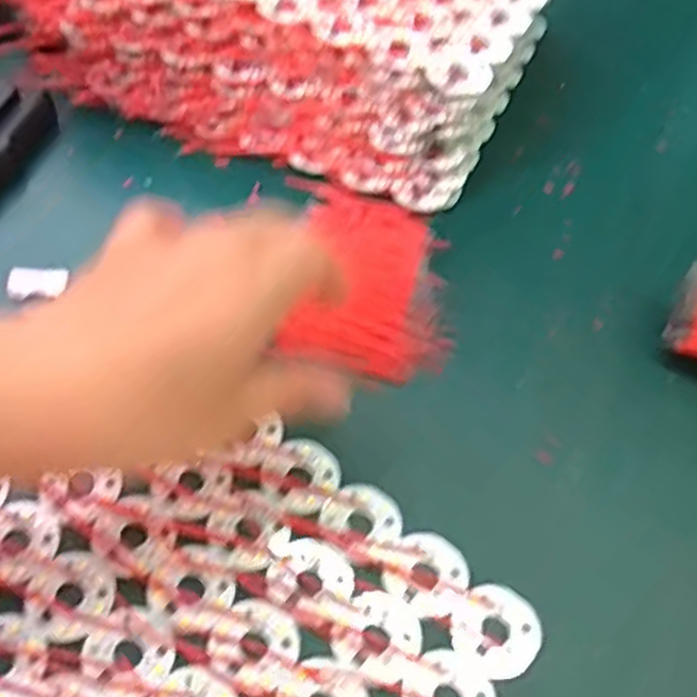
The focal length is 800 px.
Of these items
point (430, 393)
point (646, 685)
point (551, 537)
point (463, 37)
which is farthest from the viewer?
point (463, 37)

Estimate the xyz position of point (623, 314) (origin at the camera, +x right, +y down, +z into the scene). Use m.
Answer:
(0.132, -0.017, 0.396)

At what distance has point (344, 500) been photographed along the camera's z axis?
12.54 inches

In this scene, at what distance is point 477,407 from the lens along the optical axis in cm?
34.9

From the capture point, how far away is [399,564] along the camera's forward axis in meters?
0.305

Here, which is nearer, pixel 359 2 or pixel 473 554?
pixel 473 554

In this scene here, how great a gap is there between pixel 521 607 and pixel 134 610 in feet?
0.462

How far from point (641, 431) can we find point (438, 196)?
0.157 meters

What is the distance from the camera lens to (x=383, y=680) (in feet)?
0.916

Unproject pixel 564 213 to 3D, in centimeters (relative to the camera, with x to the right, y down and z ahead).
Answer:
(11.5, -7.3, 43.5)

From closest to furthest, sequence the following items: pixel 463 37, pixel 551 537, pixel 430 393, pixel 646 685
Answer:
pixel 646 685
pixel 551 537
pixel 430 393
pixel 463 37

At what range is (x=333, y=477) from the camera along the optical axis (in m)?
0.325

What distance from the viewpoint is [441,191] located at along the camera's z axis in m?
0.426

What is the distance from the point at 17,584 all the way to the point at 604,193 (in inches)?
13.87

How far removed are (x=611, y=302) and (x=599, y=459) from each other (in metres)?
0.093

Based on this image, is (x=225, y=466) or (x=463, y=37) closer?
(x=225, y=466)

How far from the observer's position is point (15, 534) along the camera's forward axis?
0.295 m

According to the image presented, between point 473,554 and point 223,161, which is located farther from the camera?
point 223,161

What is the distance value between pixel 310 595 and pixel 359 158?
0.787 feet

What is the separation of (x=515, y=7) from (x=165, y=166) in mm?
204

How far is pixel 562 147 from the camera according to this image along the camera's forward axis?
46.8 centimetres

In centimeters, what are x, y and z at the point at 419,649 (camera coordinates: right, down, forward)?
(2.5, 10.7, 28.7)

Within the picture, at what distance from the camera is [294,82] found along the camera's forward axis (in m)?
0.409
